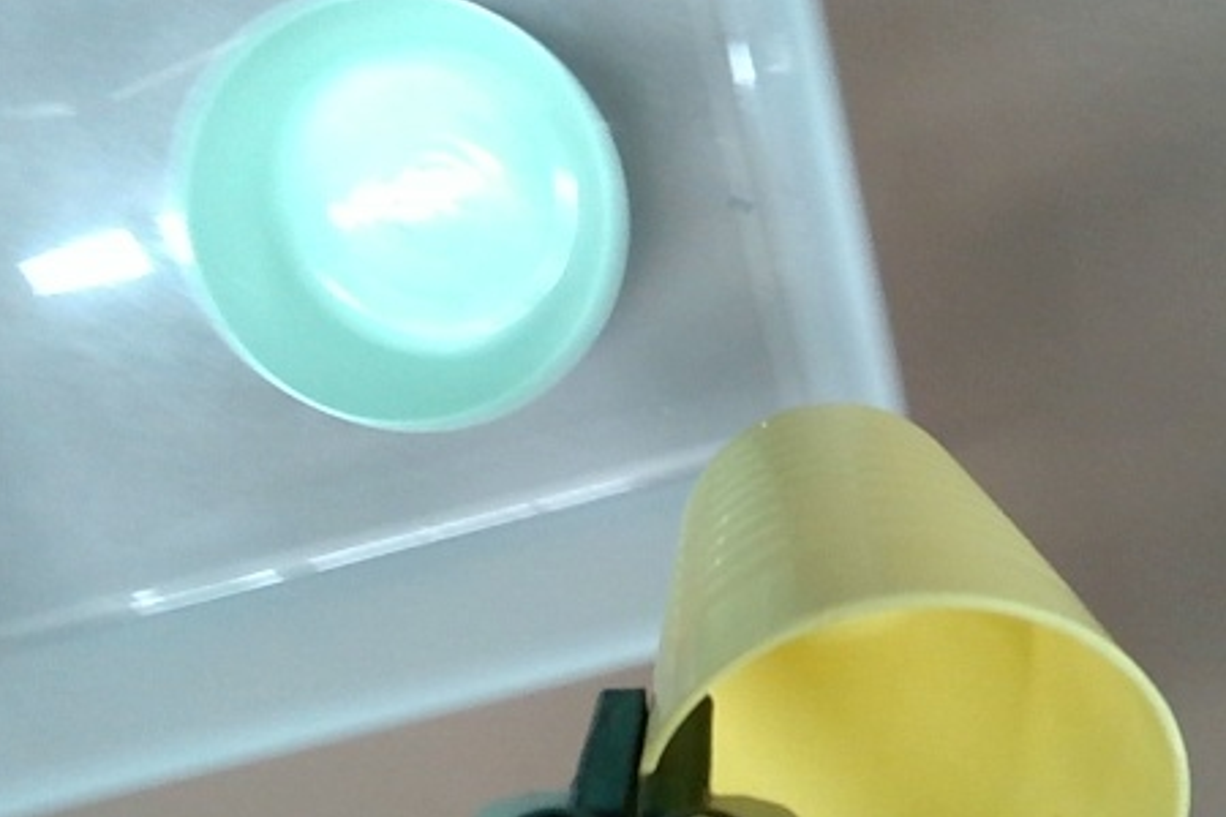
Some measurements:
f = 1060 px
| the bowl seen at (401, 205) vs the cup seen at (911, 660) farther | the bowl |
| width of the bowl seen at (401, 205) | 0.13 m |
